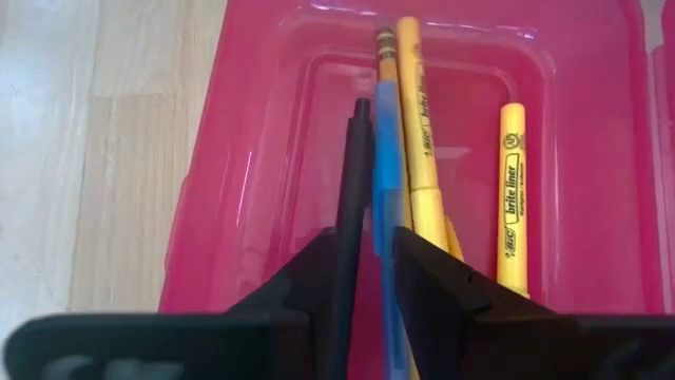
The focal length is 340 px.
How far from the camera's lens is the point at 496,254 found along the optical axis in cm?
13.9

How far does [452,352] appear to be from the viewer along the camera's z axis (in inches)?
2.48

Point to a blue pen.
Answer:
[385,179]

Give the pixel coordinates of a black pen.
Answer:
(355,179)

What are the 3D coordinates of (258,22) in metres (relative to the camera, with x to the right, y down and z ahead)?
(-0.037, -0.083, 0.167)

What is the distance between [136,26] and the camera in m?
0.172

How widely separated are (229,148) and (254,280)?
0.195 feet

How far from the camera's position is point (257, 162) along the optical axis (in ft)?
0.496

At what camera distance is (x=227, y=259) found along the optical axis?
0.137 meters

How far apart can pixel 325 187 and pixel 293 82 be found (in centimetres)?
5.3

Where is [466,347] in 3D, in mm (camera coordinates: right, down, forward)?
(22, 27, 57)

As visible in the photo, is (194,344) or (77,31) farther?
(77,31)

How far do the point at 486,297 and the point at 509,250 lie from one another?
80 mm

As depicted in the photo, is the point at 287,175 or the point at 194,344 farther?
the point at 287,175

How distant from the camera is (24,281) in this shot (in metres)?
0.144

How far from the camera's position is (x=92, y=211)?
0.493 ft

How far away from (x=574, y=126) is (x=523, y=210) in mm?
50

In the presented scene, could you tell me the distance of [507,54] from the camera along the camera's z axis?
0.159 meters

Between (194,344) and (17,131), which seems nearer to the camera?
(194,344)
